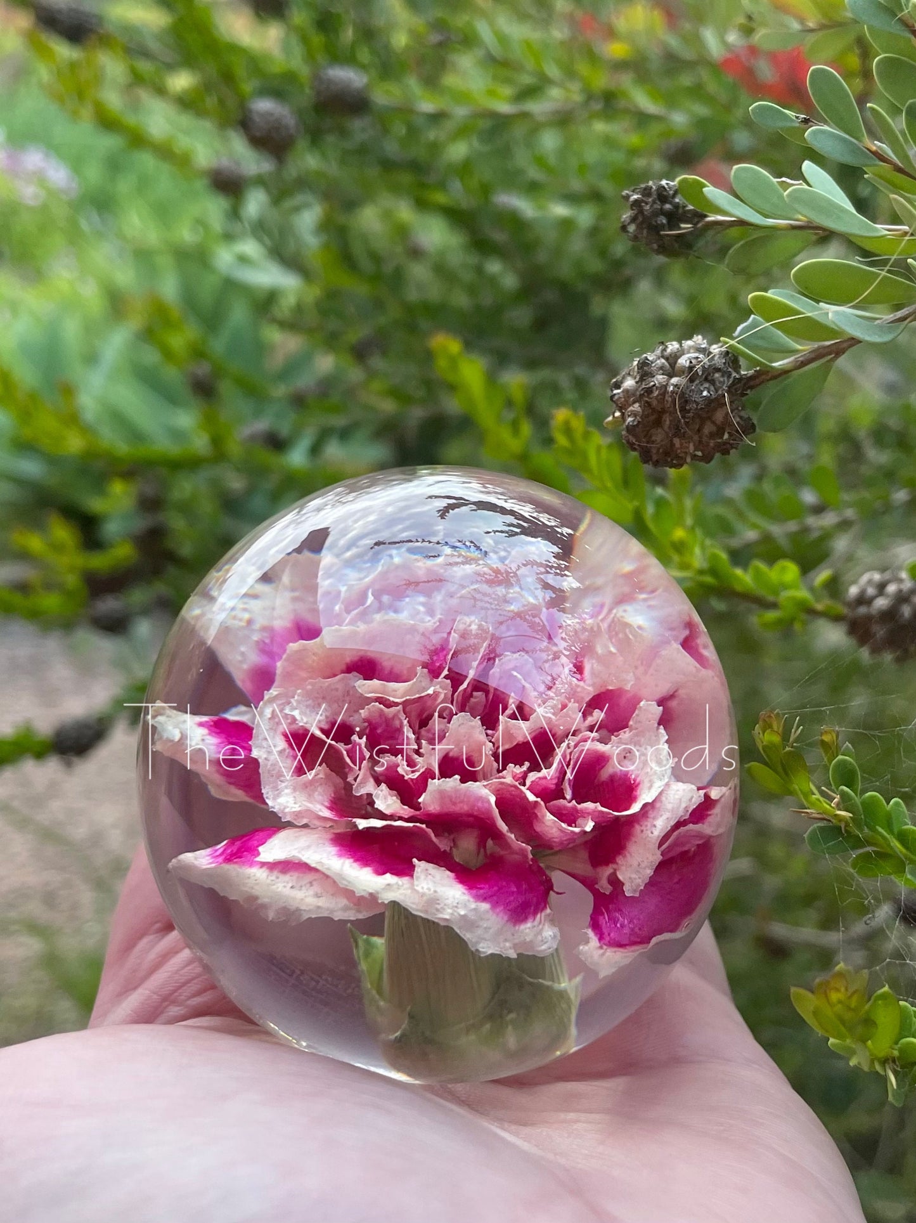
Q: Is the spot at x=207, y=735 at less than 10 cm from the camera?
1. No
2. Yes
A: 1
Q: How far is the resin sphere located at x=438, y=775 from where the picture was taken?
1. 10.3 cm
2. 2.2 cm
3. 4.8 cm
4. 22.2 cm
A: 4
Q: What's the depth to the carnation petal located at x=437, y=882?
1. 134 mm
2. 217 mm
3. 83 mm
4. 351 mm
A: 2
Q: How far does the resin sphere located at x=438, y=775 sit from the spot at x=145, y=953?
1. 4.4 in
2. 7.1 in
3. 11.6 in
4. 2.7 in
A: 1
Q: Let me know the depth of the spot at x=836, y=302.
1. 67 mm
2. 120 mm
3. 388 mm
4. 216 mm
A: 4
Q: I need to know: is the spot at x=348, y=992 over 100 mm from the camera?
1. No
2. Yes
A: 2
